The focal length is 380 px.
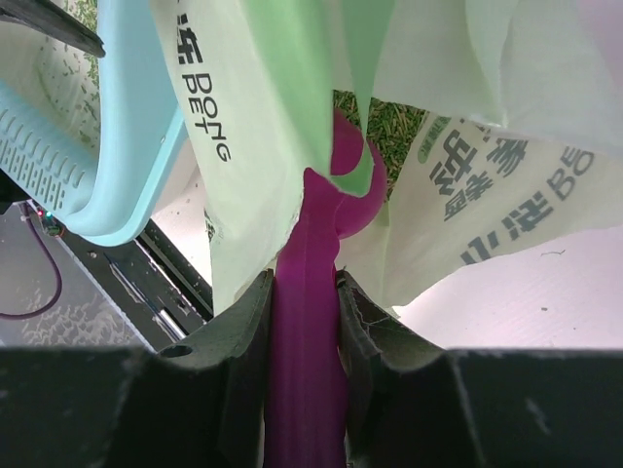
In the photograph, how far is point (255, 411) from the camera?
8.6 cm

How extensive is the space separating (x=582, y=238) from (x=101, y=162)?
1.274 feet

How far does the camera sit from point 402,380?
4.5cm

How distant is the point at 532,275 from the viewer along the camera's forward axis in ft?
1.04

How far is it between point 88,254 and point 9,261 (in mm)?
216

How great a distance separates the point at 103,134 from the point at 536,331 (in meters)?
0.39

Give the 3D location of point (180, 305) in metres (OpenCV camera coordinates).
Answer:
(-0.173, 0.093, 0.501)

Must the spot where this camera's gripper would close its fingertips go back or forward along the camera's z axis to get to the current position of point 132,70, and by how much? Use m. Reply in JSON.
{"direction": "forward", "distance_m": 0.099}

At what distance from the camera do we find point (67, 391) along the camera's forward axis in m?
0.03

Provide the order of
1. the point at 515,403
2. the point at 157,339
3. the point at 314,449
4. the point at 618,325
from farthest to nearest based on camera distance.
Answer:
the point at 157,339
the point at 618,325
the point at 314,449
the point at 515,403

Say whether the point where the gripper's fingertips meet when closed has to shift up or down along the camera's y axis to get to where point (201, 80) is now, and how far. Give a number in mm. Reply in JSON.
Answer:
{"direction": "up", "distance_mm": 72}

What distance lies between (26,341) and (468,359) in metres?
0.87

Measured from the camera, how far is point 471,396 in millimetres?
33

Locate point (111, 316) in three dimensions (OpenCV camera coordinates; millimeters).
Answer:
(-299, 121, 565)

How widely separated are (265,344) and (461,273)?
0.923 feet

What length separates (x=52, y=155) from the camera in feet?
1.23

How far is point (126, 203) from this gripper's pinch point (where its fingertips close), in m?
0.25

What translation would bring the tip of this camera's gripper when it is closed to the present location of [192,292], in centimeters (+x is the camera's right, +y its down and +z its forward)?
(-15.2, 5.8, 34.1)

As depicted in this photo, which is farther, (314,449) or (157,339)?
(157,339)

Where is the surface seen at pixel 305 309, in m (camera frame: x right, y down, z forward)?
(-0.002, 0.022, 0.113)

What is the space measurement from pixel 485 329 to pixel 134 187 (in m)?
0.34

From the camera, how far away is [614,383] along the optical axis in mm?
32

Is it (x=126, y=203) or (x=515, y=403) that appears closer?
(x=515, y=403)

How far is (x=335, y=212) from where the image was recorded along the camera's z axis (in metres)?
0.15

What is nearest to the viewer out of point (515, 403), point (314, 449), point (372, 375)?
point (515, 403)

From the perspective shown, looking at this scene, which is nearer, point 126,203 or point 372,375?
point 372,375

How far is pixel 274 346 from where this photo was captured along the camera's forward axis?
10.7 centimetres
